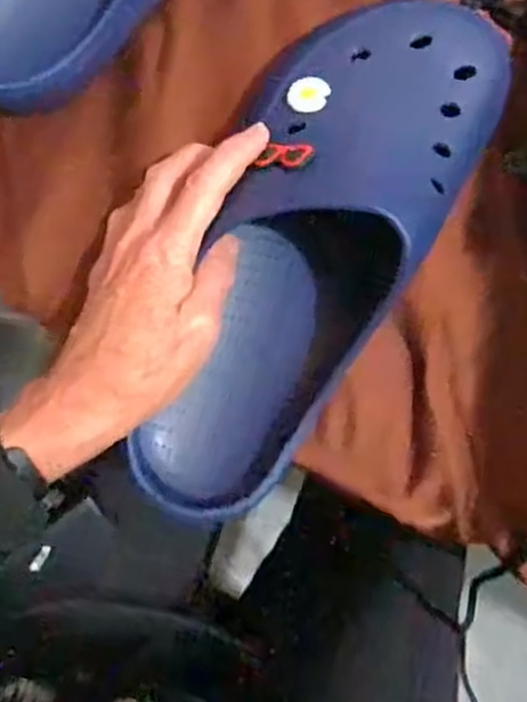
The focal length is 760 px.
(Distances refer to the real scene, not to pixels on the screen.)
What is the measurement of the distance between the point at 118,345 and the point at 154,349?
0.02 metres

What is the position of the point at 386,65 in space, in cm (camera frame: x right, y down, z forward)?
(6.3, -14.5, 36.6)

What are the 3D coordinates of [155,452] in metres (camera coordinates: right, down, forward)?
(-0.053, 0.046, 0.380)

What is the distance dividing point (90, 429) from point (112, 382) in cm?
2.2

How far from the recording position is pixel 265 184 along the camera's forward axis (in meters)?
0.35

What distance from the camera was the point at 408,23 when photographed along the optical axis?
37.1 cm

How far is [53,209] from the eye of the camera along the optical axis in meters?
0.42

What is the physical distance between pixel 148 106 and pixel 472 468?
26.1 centimetres

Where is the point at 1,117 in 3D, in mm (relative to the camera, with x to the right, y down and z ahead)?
(-146, -130, 396)

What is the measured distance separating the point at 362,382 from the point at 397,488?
0.182 feet

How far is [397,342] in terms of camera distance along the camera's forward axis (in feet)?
1.36

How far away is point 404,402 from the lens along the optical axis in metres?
0.42

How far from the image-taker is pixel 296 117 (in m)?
0.36

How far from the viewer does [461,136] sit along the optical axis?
0.36m

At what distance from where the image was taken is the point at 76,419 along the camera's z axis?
1.111ft

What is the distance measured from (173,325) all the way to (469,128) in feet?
0.57

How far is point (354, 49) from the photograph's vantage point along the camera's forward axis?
1.222ft
